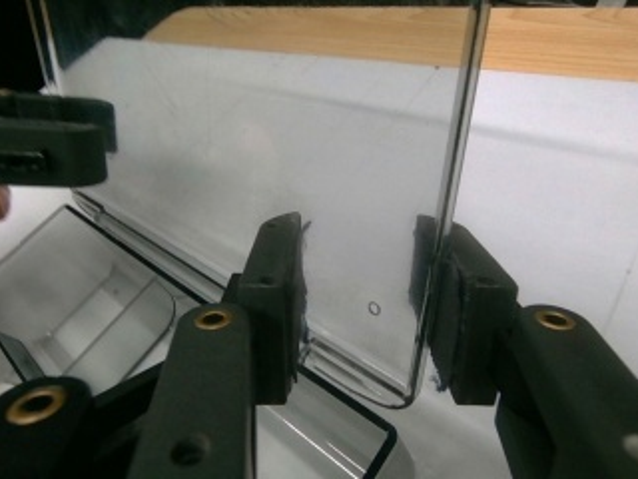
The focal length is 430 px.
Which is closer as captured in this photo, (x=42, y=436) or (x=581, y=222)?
(x=42, y=436)

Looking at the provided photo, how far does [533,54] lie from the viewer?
0.848ft

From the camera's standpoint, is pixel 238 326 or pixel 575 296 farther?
pixel 575 296

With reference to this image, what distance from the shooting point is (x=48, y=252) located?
26.0 centimetres

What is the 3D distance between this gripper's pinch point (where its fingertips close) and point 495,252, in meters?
0.075

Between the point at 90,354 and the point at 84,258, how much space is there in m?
0.069

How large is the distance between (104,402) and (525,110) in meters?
0.208

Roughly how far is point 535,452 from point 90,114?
0.636ft

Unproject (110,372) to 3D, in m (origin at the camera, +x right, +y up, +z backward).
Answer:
(-0.089, -0.057, -0.186)

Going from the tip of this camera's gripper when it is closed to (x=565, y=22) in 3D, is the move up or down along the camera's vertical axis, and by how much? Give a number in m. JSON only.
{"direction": "up", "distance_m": 0.142}

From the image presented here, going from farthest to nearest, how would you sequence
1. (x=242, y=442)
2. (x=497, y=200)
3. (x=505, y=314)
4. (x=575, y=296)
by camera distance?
(x=497, y=200)
(x=575, y=296)
(x=505, y=314)
(x=242, y=442)

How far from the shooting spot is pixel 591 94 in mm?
195

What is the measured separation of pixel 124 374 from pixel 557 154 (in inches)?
8.06

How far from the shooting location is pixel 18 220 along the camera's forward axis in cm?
29.5

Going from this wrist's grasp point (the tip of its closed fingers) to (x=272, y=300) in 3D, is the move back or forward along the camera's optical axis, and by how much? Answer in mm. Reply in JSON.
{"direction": "back", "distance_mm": 40}

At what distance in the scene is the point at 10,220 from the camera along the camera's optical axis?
29.8cm

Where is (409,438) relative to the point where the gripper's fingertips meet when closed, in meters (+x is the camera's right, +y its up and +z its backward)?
(0.018, -0.055, -0.020)

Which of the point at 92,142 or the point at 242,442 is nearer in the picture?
the point at 242,442

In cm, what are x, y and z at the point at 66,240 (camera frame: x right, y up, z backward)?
(-15.2, -0.1, -26.1)

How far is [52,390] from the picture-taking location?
58 mm

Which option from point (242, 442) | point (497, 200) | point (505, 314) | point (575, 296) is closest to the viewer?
point (242, 442)

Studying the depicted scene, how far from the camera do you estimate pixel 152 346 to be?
188 millimetres

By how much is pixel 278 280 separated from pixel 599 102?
18.9 centimetres

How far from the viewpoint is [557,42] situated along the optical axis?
10.15 inches

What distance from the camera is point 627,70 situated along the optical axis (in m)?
0.225

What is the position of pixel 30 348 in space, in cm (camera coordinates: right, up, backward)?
(-14.1, -5.3, -21.3)

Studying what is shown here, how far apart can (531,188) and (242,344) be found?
152 mm
